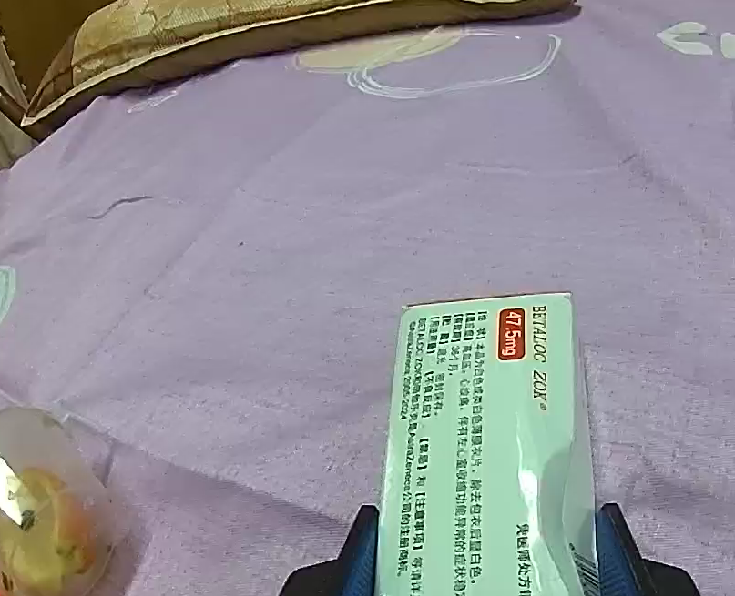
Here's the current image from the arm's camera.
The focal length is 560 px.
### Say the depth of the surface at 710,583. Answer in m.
~0.091 m

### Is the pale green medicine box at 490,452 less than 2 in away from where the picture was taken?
no

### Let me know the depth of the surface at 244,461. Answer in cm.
~14.8 cm

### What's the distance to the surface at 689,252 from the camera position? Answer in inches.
~6.5 in

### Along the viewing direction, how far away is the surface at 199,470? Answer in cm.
~14.9 cm

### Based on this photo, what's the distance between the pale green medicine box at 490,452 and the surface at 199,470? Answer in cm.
~8.6 cm

